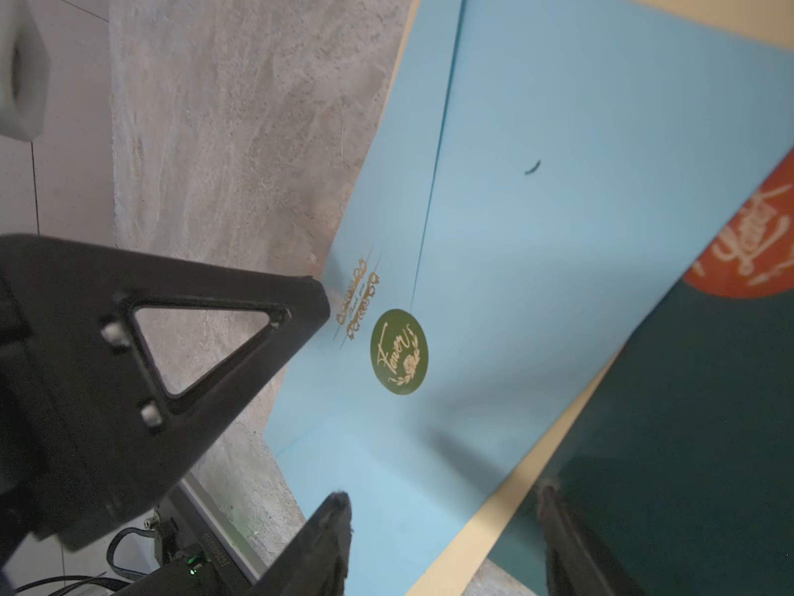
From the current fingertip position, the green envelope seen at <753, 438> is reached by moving 7.2 centimeters to the right, 3.0 centimeters up and 0.5 centimeters back.
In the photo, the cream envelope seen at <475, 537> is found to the right of the gripper.
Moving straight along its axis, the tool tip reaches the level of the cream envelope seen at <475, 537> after 1.3 centimeters.
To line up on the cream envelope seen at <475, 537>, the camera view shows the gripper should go down.
